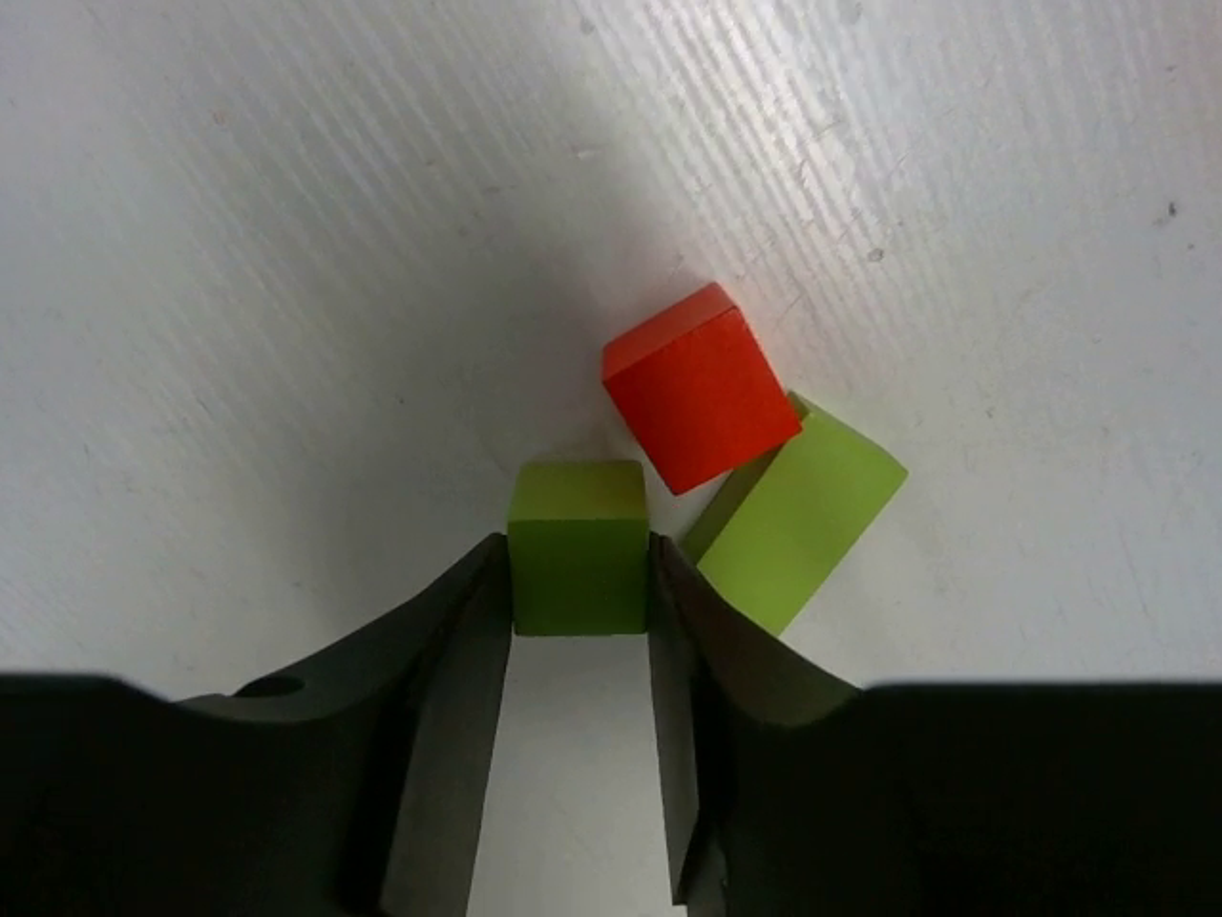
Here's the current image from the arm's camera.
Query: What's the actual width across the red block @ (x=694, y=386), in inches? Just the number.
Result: 1.0
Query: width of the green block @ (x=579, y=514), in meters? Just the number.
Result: 0.025
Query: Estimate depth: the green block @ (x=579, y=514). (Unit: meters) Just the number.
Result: 0.133
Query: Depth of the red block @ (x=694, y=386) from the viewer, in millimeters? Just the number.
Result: 123
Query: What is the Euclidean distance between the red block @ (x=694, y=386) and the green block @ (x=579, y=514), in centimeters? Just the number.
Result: 3.1
